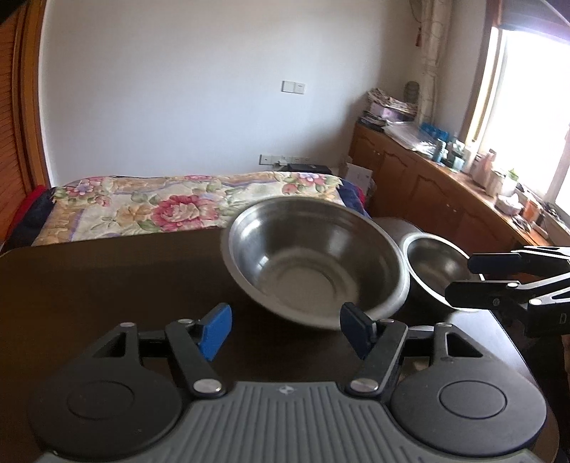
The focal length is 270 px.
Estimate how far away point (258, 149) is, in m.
1.86
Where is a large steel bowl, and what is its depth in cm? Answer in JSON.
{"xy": [314, 259], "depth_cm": 28.1}
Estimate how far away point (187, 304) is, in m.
0.23
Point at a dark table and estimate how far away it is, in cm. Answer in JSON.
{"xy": [106, 285], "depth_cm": 22.0}
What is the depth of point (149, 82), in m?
1.30
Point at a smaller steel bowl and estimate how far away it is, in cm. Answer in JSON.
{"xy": [432, 263], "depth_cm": 31.7}
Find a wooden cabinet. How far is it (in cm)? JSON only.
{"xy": [427, 185], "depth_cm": 132.7}
